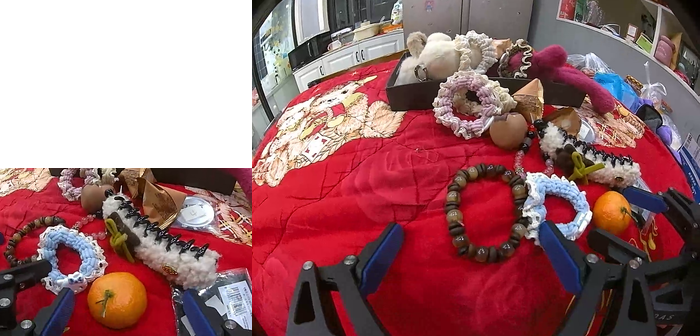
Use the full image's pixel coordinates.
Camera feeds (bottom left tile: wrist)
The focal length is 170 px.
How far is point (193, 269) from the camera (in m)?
0.100
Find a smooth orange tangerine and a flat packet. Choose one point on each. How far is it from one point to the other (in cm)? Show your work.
Smooth orange tangerine: pixel (117, 299), depth ≈ 9.7 cm
Flat packet: pixel (239, 300), depth ≈ 10.6 cm
Offset across the image ≈ 9.4 cm
Depth offset = 10.6 − 9.7 = 0.9 cm
Straight-line distance = √(offset across the image² + depth offset²) = √(9.4² + 0.9²) = 9.4 cm
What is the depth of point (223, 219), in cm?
17.2
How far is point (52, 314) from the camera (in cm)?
8.0
